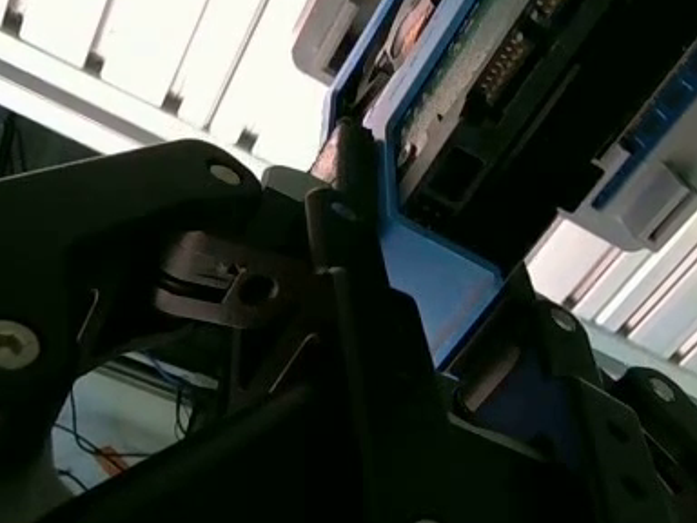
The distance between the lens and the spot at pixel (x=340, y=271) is 9.8 cm.
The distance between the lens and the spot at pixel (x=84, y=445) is 141.0 cm.
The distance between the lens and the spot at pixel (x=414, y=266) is 12.8 cm.
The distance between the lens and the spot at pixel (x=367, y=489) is 6.8 cm.
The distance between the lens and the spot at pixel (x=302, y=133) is 35.4 cm.
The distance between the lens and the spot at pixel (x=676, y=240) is 37.7 cm.
